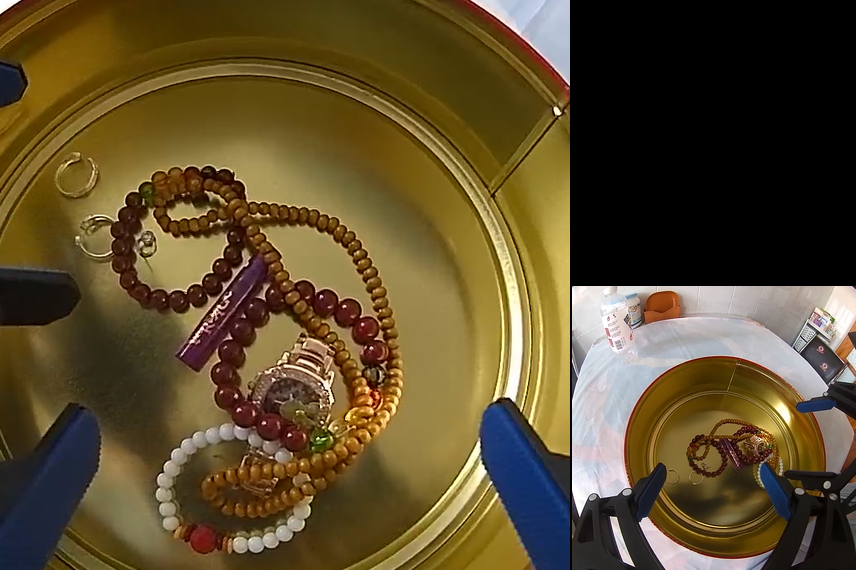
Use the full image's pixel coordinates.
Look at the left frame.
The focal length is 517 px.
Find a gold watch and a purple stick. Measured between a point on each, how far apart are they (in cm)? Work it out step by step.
Gold watch: at (296, 383), depth ~ 18.3 cm
Purple stick: at (221, 324), depth ~ 20.1 cm
Offset across the image ~ 3.5 cm
Depth offset = 20.1 - 18.3 = 1.8 cm
Total distance = sqrt(offset across the image**2 + depth offset**2) = sqrt(3.5**2 + 1.8**2) = 3.9 cm
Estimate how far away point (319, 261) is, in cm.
22.1
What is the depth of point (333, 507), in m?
0.19
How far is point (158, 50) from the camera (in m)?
0.24
